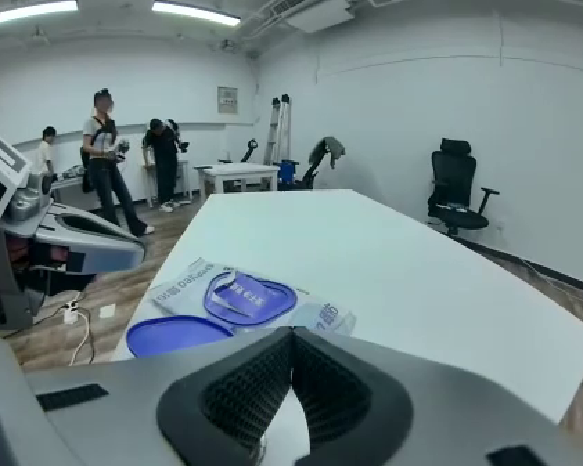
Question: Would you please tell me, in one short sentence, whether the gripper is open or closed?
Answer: The gripper looks closed or nearly closed, with its finger tips together.

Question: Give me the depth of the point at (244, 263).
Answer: 0.34 metres from the camera.

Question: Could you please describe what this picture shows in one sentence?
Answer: A gripper is in front of a white table holding blue-purple plastic items and a printed plastic packet, with people, chairs and a ladder in the room beyond.

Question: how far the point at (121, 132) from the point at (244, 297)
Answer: That's roughly 4.21 metres.

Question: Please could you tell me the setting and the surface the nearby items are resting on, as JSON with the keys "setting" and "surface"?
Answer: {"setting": "indoor room with white walls", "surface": "white tabletop"}

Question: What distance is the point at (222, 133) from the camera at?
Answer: It's 3.94 metres away.

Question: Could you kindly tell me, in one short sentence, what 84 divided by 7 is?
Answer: 84 divided by 7 is 12.

